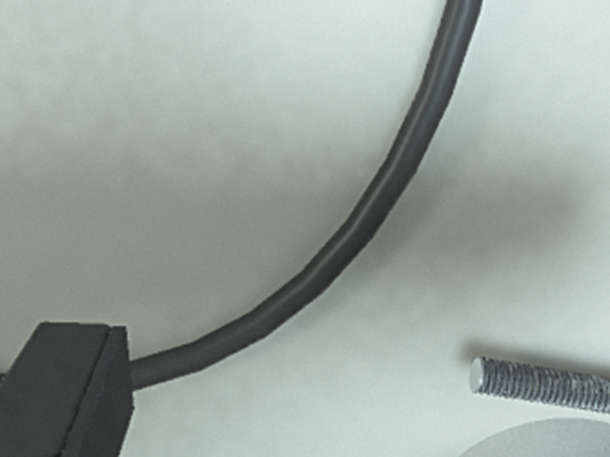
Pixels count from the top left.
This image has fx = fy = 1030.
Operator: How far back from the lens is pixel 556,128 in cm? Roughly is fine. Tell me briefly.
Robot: The depth is 20 centimetres.
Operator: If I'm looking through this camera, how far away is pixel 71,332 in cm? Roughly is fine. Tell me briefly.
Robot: Depth: 14 centimetres.
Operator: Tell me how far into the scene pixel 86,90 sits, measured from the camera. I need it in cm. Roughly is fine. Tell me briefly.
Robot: Around 19 centimetres.
